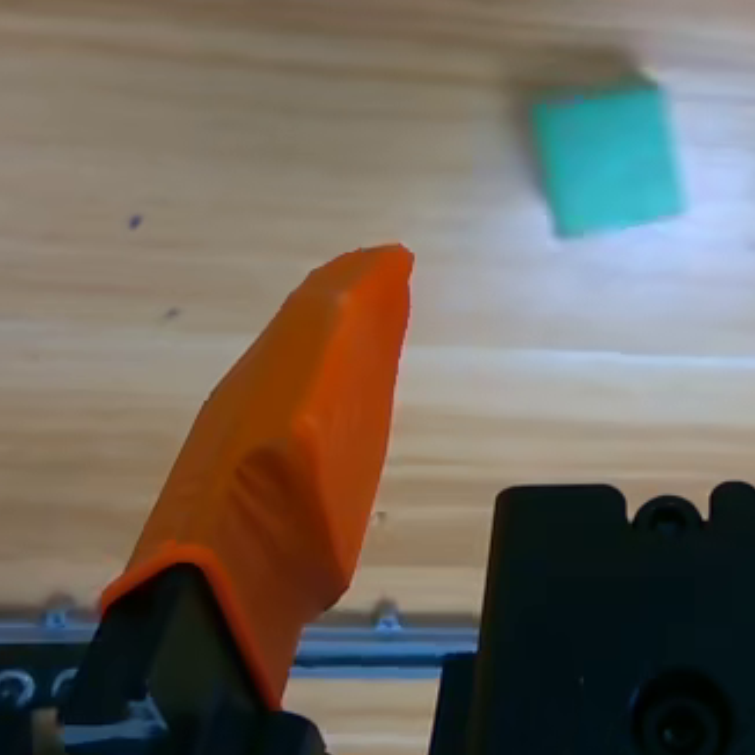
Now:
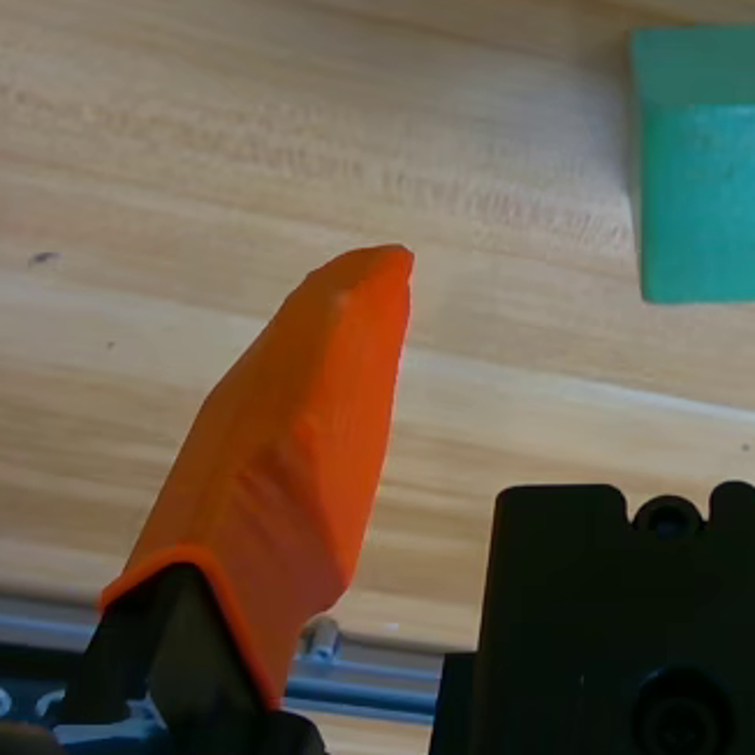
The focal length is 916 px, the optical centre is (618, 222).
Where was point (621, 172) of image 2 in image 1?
[541, 189]
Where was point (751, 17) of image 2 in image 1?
[598, 76]
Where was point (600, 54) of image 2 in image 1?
[513, 114]
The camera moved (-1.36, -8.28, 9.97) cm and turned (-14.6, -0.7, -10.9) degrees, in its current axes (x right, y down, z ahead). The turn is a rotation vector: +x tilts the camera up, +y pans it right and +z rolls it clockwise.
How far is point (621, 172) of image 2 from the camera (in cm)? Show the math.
In image 1: (541, 189)
Lens distortion: small
With the camera's turn undone = (541, 189) rotated by (14.6, 0.7, 10.9) degrees = (580, -64)
Disparity in y = -64 − 172 = -236 px
Pixels from centre = -64 − 222 = -286 px
Depth = (focal length × move down − pixels from centre × move ahead) ÷ disparity = (916 × (-8.28) − (-286) × 9.97) ÷ (-236) = (-7584.48 − (-2851.42)) ÷ (-236) = -4733.06 ÷ (-236) = 20.1 cm
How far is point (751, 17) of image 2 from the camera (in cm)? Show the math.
In image 1: (598, 76)
Lens distortion: small
With the camera's turn undone = (598, 76) rotated by (14.6, 0.7, 10.9) degrees = (662, -178)
Disparity in y = -178 − 17 = -195 px
Pixels from centre = -178 − 222 = -400 px
Depth = (focal length × move down − pixels from centre × move ahead) ÷ disparity = (916 × (-8.28) − (-400) × 9.97) ÷ (-195) = (-7584.48 − (-3988)) ÷ (-195) = -3596.48 ÷ (-195) = 18.4 cm
